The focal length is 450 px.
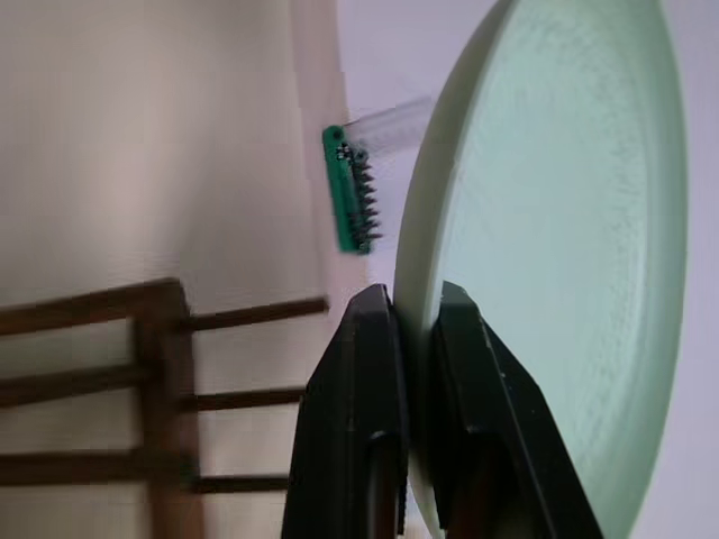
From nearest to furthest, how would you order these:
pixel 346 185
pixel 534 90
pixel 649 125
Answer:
pixel 534 90 < pixel 649 125 < pixel 346 185

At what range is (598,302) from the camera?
0.184 meters

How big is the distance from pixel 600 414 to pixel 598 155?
0.104 meters

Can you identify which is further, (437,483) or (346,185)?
(346,185)

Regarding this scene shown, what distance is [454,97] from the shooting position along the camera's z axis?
0.081 m

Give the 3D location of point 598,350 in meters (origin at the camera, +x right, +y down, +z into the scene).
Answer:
(0.103, 0.035, 0.185)

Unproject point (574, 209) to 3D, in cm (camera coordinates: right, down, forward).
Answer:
(8.3, -2.2, 16.5)

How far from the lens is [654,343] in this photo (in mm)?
203

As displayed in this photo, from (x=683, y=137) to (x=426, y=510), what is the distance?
198 millimetres

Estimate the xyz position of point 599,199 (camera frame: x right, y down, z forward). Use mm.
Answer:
(98, -27, 175)

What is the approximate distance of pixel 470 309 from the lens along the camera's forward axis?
7.8cm

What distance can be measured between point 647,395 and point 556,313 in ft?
0.249

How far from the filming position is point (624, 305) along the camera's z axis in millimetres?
196

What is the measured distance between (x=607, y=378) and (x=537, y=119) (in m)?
0.118

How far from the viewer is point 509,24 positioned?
0.079 m

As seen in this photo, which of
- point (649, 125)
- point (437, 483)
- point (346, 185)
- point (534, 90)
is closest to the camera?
point (437, 483)

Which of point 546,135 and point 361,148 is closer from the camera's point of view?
point 546,135

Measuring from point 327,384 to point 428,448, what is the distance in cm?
2.0

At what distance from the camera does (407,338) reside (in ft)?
0.249

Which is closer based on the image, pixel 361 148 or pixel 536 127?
pixel 536 127

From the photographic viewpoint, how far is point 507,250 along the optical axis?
0.136 metres

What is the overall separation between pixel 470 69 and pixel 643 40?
12.2 cm

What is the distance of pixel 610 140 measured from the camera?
170mm
